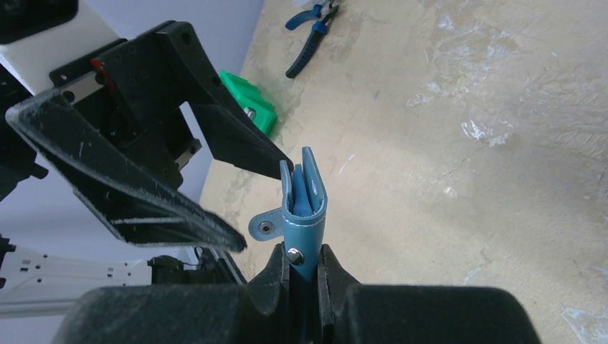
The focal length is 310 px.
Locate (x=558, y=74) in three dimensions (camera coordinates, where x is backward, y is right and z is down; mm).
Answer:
(-248, 201, -83)

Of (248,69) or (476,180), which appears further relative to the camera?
(248,69)

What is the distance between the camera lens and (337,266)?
0.331 feet

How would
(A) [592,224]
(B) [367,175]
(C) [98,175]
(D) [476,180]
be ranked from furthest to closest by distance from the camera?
(B) [367,175] > (D) [476,180] > (A) [592,224] > (C) [98,175]

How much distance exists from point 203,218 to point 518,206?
0.799 ft

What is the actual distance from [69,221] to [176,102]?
28.29 inches

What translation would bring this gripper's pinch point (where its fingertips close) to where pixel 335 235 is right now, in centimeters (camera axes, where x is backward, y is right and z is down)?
(-26.0, 3.6, 5.1)

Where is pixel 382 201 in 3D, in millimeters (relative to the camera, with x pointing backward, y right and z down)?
(-361, 84, 29)

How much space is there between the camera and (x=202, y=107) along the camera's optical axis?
0.21 metres

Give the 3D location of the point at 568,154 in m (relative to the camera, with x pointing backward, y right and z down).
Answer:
(-0.233, 0.197, -0.017)

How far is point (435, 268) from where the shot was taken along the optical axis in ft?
0.97

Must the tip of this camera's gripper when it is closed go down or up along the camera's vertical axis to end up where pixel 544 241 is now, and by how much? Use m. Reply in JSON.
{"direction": "down", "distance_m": 0.023}

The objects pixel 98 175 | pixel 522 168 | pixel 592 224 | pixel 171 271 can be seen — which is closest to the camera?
pixel 98 175

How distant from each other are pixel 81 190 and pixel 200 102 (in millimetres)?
87

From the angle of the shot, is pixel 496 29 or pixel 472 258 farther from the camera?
pixel 496 29

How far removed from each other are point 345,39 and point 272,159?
0.33 meters

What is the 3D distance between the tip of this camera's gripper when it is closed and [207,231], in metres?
0.06

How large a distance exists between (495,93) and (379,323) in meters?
0.31

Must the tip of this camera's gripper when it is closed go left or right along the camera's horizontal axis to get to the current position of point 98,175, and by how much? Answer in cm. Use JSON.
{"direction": "left", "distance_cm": 10.1}

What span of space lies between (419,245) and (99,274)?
47.7cm

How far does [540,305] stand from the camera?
0.23 m

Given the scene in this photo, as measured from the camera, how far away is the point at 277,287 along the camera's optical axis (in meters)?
0.08

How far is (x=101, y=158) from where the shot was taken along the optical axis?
15.1 centimetres

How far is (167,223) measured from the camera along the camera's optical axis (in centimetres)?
18.1

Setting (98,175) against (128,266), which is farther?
(128,266)

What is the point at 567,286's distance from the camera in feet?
0.72

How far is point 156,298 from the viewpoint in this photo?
0.03 metres
